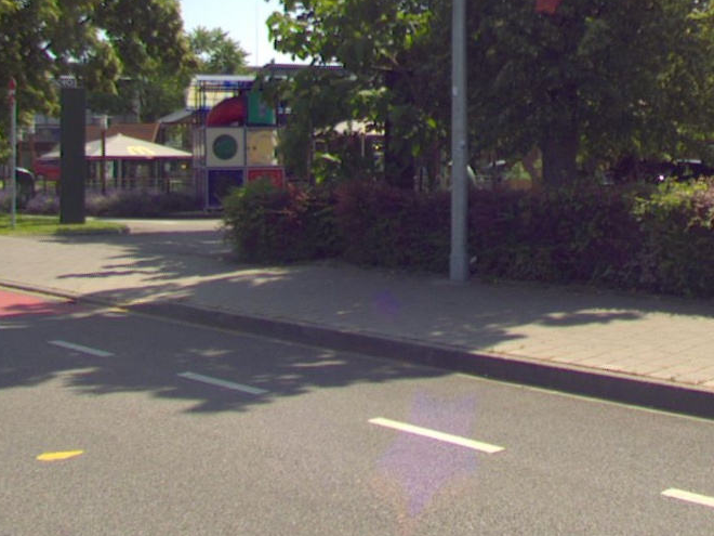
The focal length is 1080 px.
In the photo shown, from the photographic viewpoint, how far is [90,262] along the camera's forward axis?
16.4m

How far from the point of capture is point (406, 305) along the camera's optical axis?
33.6ft

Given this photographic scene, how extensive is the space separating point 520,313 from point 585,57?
3.12 metres

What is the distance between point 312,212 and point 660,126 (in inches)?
184

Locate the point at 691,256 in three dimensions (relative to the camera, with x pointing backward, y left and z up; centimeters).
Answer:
(-983, -312, 10)

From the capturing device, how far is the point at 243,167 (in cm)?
3290

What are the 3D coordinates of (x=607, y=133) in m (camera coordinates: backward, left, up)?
(-13.07, -3.11, 1.61)

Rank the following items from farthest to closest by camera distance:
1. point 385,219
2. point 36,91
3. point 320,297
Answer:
point 36,91 → point 385,219 → point 320,297

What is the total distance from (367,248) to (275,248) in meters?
1.92

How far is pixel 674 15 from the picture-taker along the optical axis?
11.1 m

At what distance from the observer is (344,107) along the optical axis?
1561 centimetres

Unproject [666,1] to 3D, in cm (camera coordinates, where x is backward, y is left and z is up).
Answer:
(-1179, -353, 293)

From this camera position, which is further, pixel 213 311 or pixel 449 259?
pixel 449 259

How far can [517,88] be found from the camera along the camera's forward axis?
11.5 m

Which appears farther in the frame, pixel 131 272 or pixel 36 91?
pixel 36 91

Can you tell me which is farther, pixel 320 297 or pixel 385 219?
pixel 385 219

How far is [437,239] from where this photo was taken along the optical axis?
1217 centimetres

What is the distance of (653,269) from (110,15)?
717 inches

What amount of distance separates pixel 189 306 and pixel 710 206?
505 cm

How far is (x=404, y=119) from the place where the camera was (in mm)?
14599

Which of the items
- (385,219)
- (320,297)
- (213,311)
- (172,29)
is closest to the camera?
(213,311)

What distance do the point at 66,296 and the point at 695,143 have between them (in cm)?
756

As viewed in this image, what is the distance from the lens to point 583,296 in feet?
34.7
